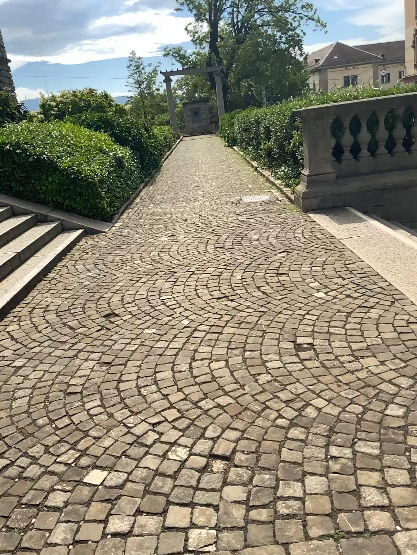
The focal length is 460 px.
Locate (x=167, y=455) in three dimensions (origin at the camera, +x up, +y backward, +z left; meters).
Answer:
(-0.85, -2.13, 0.19)

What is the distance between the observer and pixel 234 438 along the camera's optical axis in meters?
2.18

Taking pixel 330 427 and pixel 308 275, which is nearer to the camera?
pixel 330 427

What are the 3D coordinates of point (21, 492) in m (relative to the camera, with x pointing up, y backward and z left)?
(-0.98, -2.04, 0.82)

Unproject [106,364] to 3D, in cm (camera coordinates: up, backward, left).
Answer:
(-62, -306, 67)

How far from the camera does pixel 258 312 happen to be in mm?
3564

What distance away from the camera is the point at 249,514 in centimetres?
176

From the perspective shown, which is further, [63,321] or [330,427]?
[63,321]

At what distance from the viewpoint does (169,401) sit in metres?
2.55

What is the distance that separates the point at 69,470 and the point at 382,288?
2700mm

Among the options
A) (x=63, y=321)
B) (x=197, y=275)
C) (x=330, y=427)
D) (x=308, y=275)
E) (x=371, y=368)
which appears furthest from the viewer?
(x=197, y=275)

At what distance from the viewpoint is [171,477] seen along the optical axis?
1.99m

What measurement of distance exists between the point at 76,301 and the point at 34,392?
1604 millimetres

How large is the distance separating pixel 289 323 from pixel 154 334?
989mm

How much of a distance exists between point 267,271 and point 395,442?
254 cm

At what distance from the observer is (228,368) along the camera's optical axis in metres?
2.81

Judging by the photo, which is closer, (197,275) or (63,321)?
(63,321)

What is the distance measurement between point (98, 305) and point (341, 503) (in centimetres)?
290

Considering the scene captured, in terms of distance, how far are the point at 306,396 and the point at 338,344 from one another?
63cm

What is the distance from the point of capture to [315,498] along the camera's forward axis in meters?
1.79

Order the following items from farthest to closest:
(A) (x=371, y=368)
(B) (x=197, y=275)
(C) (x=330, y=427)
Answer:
1. (B) (x=197, y=275)
2. (A) (x=371, y=368)
3. (C) (x=330, y=427)

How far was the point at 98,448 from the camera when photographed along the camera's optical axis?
88.1 inches

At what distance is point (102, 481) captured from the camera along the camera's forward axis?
203 cm
